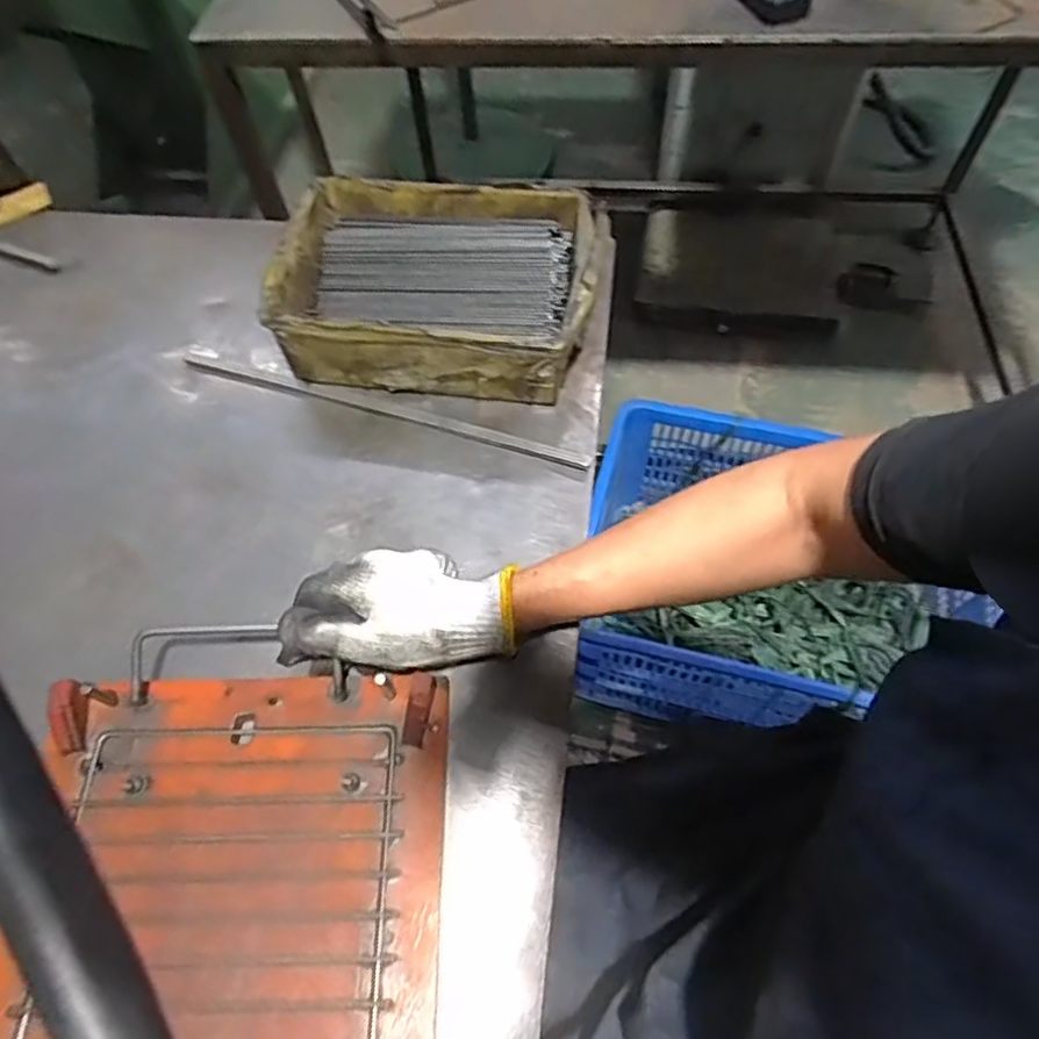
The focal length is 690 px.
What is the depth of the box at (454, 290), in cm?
57.7
